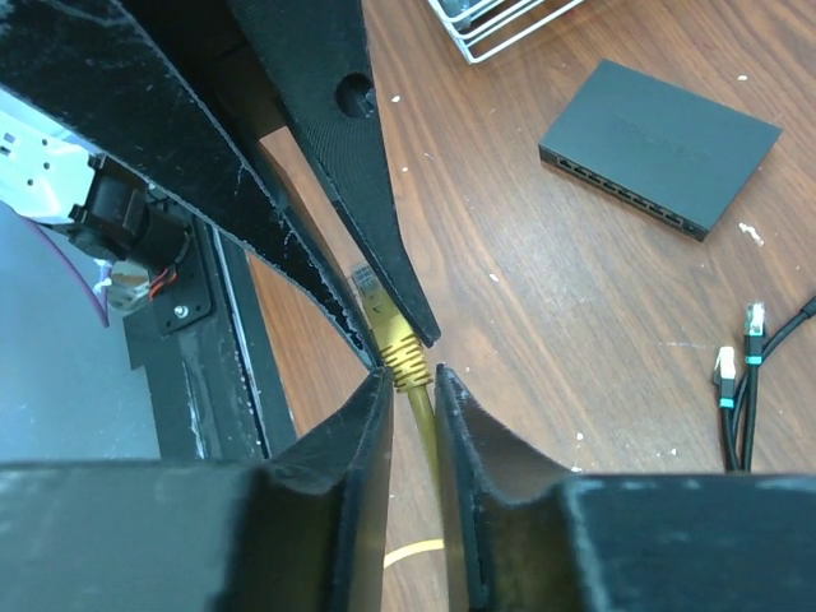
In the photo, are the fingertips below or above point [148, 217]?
below
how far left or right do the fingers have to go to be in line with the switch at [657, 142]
0.199 m to the right
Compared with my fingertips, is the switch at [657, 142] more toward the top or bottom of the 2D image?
top
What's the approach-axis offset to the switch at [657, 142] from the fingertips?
0.292 m
